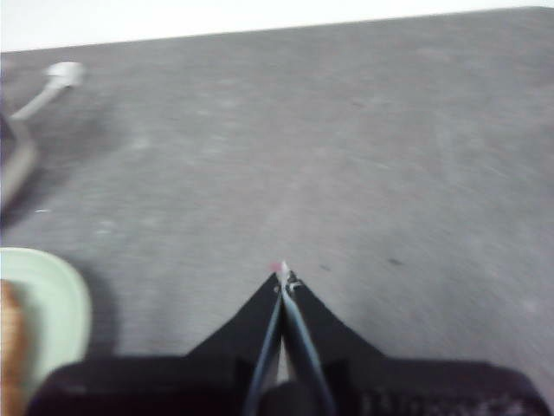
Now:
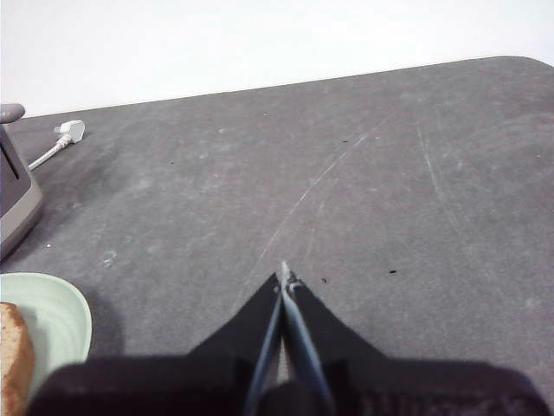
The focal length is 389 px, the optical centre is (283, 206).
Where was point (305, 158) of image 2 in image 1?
[312, 122]
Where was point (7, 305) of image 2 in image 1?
[2, 283]
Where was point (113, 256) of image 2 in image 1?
[109, 227]
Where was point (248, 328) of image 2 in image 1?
on the gripper
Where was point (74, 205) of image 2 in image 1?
[68, 164]
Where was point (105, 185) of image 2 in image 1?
[100, 142]
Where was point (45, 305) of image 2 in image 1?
[40, 280]
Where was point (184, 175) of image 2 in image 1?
[184, 135]
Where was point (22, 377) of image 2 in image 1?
[19, 361]
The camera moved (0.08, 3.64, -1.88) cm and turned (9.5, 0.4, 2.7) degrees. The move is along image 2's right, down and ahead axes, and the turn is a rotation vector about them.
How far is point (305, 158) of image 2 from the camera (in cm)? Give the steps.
Match in image 1: (312, 122)
Lens distortion: small
Corrected for the turn = (312, 122) rotated by (-9.5, -0.4, -2.7) degrees = (306, 187)
Shift in y = 187 - 158 = 29 px
Pixels from centre = 187 - 206 = -19 px
Depth = (focal length * move down - pixels from centre * move ahead) / shift = (389 * 3.64 - (-19) * (-1.88)) / 29 = (1415.96 - 35.72) / 29 = 1380.24 / 29 = 47.6 cm
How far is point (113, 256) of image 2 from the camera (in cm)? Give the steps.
Match in image 1: (109, 227)
Lens distortion: small
Corrected for the turn = (109, 227) rotated by (-9.5, -0.4, -2.7) degrees = (104, 302)
Shift in y = 302 - 256 = 46 px
Pixels from centre = 302 - 206 = 96 px
Depth = (focal length * move down - pixels from centre * move ahead) / shift = (389 * 3.64 - 96 * (-1.88)) / 46 = (1415.96 - (-180.48)) / 46 = 1596.44 / 46 = 34.7 cm
